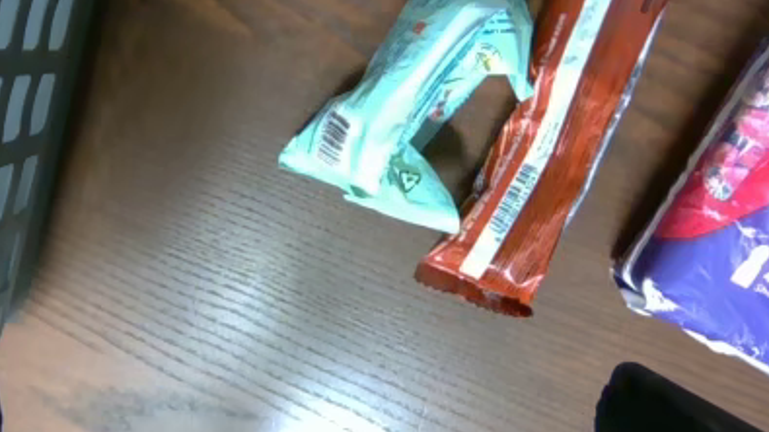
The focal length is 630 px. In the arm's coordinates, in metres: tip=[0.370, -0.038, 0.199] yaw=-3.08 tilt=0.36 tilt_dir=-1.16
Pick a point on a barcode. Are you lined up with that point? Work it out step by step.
Barcode: pixel (514, 197)
Where the gripper would land: (349, 195)
Offset right in the image ≈ 0.070 m
Offset up in the image ≈ 0.006 m
Image right, in the arm's axes = (cos(yaw), sin(yaw)) = (cos(-3.08), sin(-3.08)) = (-0.998, -0.062)
Image up, in the arm's axes = (-sin(yaw), cos(yaw)) = (0.062, -0.998)
Move = offset right × image right + offset up × image up = 0.070 × (-0.998, -0.062) + 0.006 × (0.062, -0.998) = (-0.069, -0.010) m
New position = tip + move = (0.370, -0.038) + (-0.069, -0.010) = (0.301, -0.048) m
Length of the move = √((-0.069)² + (-0.010)²) = 0.070 m
Lined up (within 0.02 m)? 0.070 ≥ 0.02, so no
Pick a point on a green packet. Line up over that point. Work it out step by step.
Green packet: pixel (458, 37)
Where the gripper would land: (349, 195)
Offset right in the image ≈ 0.042 m
Offset up in the image ≈ 0.070 m
Image right, in the arm's axes = (cos(yaw), sin(yaw)) = (cos(-3.08), sin(-3.08)) = (-0.998, -0.062)
Image up, in the arm's axes = (-sin(yaw), cos(yaw)) = (0.062, -0.998)
Move = offset right × image right + offset up × image up = 0.042 × (-0.998, -0.062) + 0.070 × (0.062, -0.998) = (-0.038, -0.072) m
New position = tip + move = (0.370, -0.038) + (-0.038, -0.072) = (0.332, -0.110) m
Length of the move = √((-0.038)² + (-0.072)²) = 0.081 m
Lined up already (within 0.02 m)? 0.081 ≥ 0.02, so no
